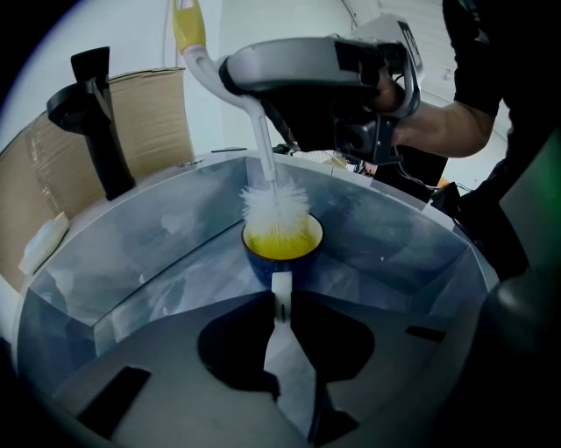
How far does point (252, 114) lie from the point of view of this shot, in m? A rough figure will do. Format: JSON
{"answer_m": 0.07}
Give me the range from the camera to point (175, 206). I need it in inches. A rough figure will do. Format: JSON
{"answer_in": 6}
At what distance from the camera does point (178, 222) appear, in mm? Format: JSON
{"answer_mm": 171}
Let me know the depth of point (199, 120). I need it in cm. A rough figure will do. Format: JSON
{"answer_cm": 23}
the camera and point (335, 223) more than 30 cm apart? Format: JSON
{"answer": false}
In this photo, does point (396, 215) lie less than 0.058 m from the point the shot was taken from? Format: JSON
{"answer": false}
